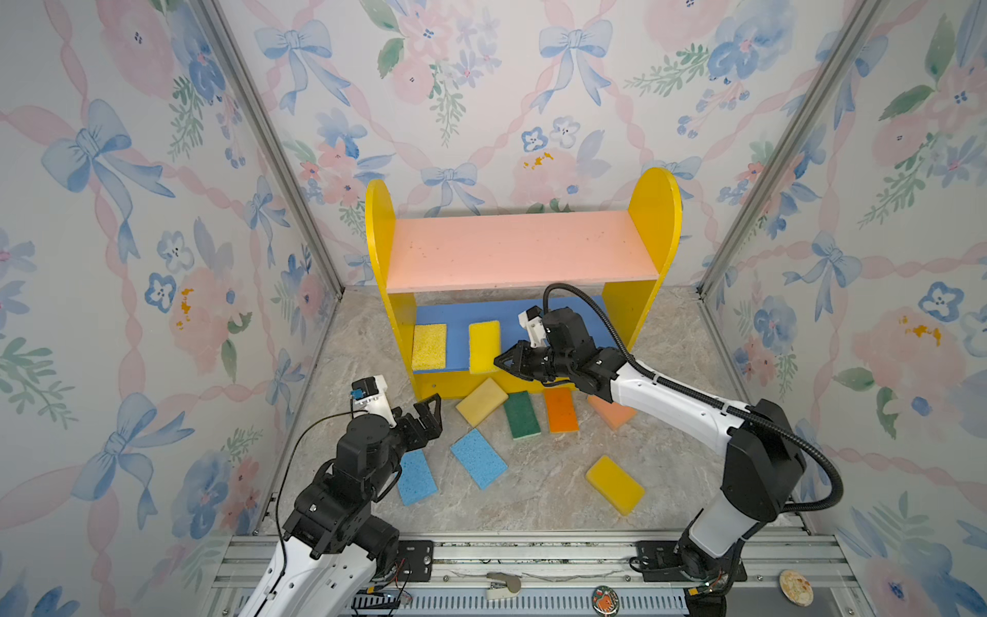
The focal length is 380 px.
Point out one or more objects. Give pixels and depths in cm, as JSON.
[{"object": "orange scrub sponge", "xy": [561, 405], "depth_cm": 96.2}, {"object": "dark green scrub sponge", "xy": [518, 409], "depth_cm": 94.6}, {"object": "pink upper shelf board", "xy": [612, 255], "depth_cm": 88.6}, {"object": "pale yellow sponge", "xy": [488, 397], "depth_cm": 96.1}]
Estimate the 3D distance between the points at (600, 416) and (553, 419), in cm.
11.8
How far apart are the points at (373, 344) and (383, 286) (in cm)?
47.9
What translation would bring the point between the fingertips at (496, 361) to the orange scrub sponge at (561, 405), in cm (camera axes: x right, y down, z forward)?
16.1, 12.4, 14.8
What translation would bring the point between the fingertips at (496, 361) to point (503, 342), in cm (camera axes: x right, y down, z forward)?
1.4, -4.0, 1.8
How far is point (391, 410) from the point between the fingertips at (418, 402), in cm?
5.0
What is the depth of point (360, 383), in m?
0.610
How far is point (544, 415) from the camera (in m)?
0.957
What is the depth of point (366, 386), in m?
0.612
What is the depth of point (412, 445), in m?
0.641
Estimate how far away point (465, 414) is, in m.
0.942
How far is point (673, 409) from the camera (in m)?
0.525
